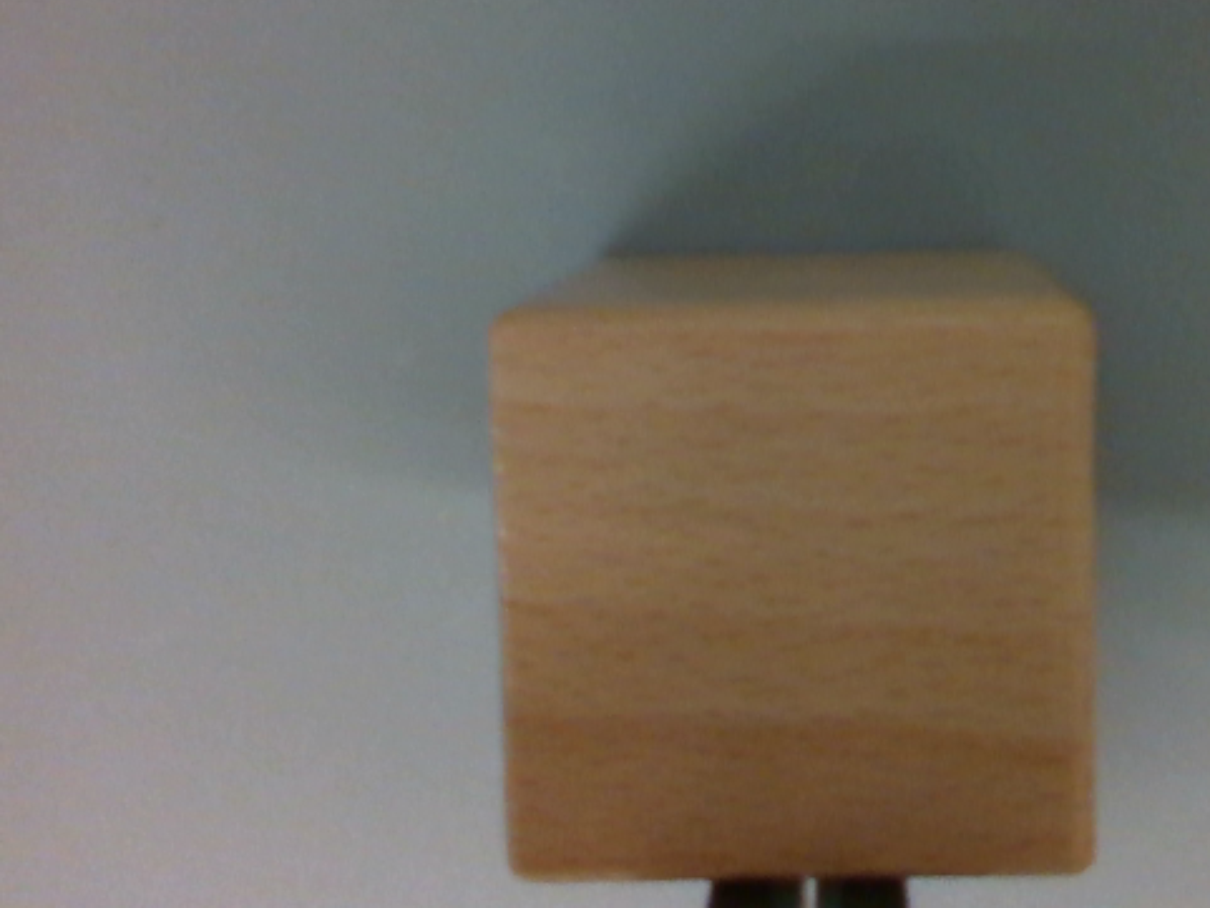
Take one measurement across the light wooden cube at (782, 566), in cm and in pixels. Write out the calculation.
Real span ≈ 4.1 cm
Endpoints: (501, 570), (1090, 562)
Span in the image = √((1090 - 501)² + (570 - 562)²) = 589 px
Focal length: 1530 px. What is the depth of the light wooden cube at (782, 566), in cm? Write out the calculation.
Distance from the camera = focal length · real span / span in the image = 1530 · 4.1 / 589 = 10.7 cm
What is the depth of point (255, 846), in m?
0.16
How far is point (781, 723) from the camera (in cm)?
10.9
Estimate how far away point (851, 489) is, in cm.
10.7
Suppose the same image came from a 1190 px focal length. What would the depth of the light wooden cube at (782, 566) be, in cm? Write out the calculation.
Distance from the camera = focal length · real span / span in the image = 1190 · 4.1 / 589 = 8.3 cm
